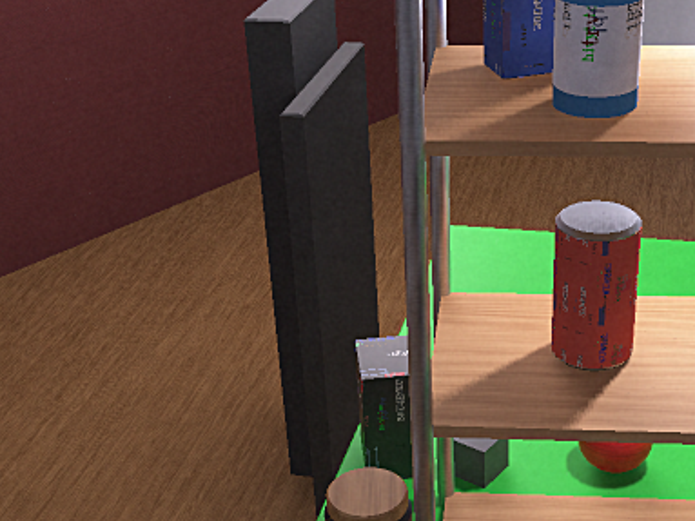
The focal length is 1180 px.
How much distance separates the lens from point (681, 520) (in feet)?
3.59

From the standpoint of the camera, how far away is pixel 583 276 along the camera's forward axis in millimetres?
884

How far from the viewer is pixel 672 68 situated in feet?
2.86

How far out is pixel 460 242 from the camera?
1.67m

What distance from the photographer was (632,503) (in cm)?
112.0

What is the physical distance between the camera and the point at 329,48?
2446 mm

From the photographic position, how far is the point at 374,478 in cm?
98.2

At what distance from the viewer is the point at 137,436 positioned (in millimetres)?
2873
